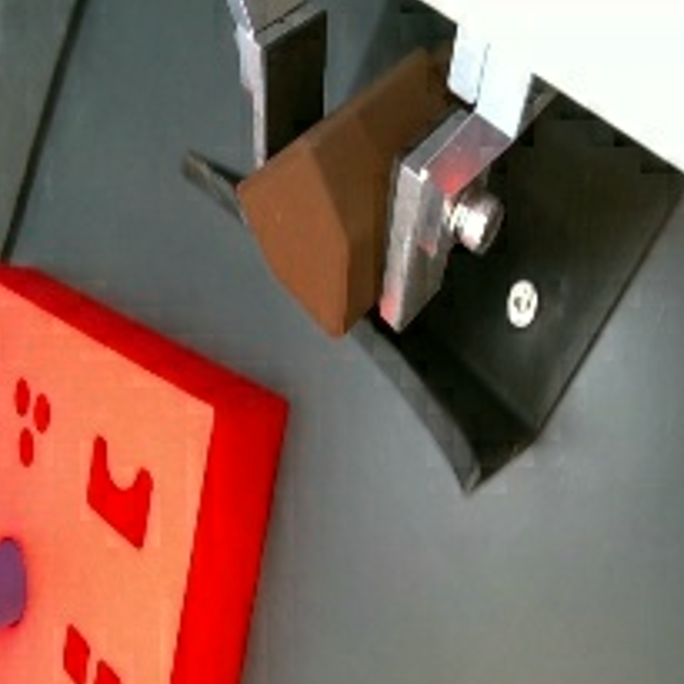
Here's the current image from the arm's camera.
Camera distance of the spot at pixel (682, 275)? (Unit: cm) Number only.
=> 16.7
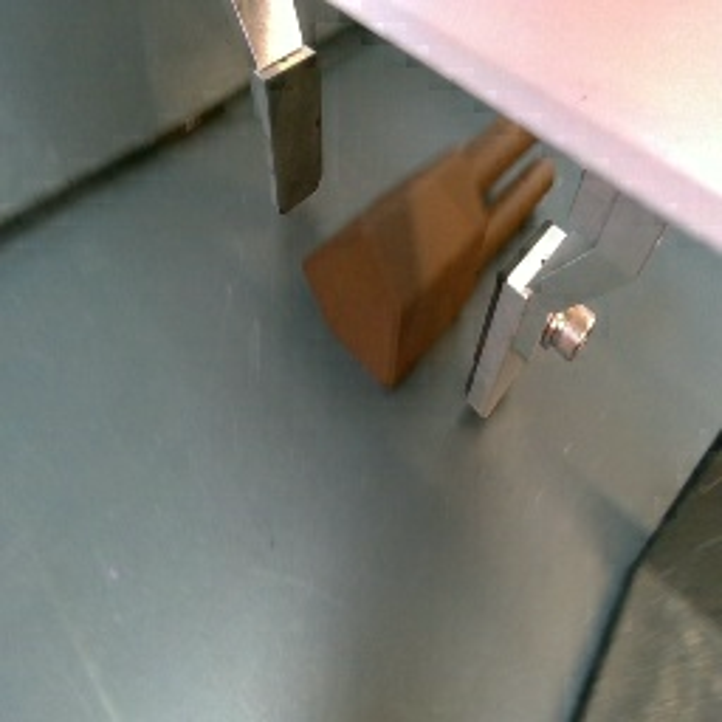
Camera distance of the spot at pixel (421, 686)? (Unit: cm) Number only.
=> 9.9
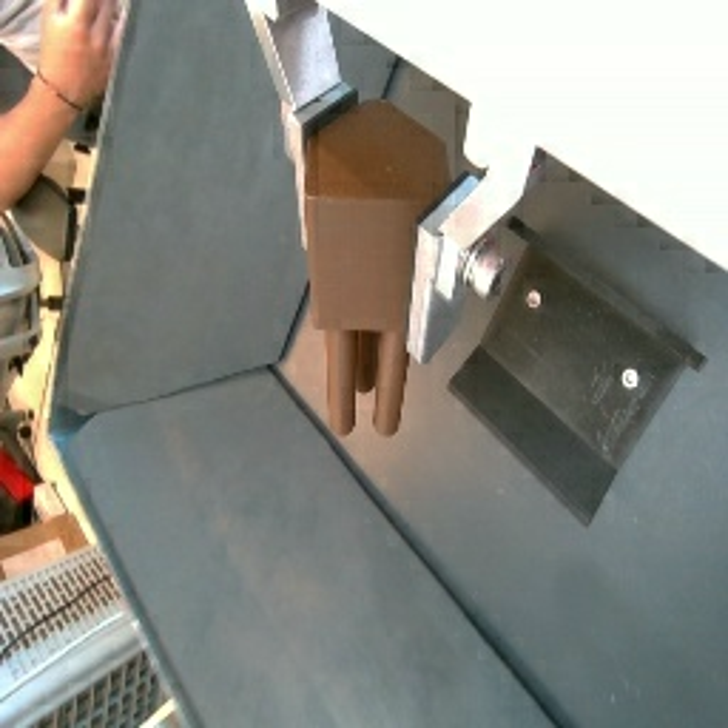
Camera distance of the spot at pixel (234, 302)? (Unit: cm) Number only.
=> 45.0
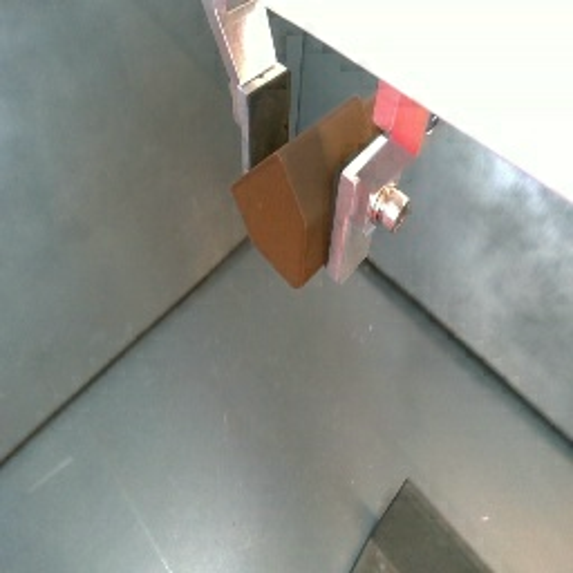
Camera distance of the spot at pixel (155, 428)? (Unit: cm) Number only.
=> 26.4
